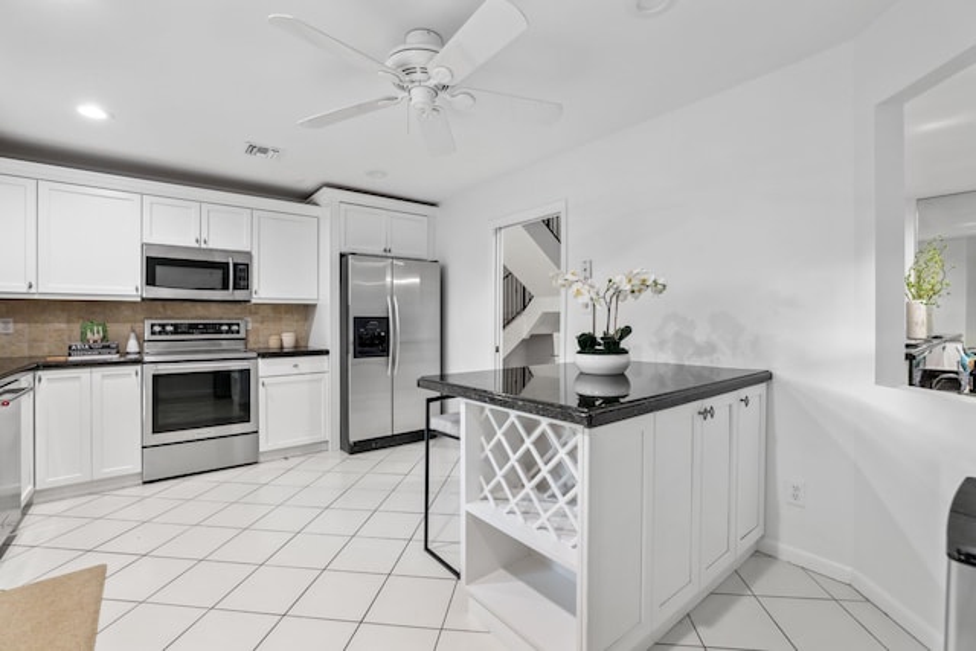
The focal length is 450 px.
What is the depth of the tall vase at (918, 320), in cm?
267.0
